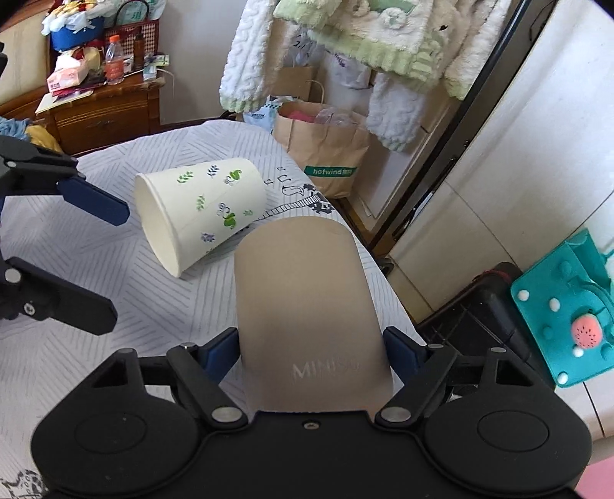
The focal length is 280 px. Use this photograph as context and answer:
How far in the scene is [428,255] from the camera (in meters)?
0.872

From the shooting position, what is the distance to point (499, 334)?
0.512m

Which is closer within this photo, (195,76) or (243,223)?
(243,223)

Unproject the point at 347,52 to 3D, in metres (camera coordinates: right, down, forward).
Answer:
(0.072, -0.409, 0.424)

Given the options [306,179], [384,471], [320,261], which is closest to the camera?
[384,471]

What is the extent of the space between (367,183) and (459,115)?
718 millimetres

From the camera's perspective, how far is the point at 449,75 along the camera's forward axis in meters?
0.507

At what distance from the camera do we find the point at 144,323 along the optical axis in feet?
0.551

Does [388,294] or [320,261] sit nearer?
[320,261]

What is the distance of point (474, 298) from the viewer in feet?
1.866

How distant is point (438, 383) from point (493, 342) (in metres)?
0.604

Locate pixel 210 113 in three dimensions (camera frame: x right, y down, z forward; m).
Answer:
(-0.500, -0.780, 1.229)

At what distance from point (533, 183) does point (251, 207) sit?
0.690 meters

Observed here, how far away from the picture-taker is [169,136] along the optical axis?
26.3 cm

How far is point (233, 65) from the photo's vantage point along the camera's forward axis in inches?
24.39

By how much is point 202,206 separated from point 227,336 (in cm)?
8.4

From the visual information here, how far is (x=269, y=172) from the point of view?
266 millimetres

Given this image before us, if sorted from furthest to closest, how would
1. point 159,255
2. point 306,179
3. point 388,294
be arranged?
point 306,179, point 388,294, point 159,255

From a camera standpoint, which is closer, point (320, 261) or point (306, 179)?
point (320, 261)

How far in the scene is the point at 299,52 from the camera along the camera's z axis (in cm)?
102.3

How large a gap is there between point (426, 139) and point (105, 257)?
0.963 m

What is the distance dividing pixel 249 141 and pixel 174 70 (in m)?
1.102

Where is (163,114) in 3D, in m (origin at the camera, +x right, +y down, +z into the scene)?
(-0.698, -0.731, 1.089)
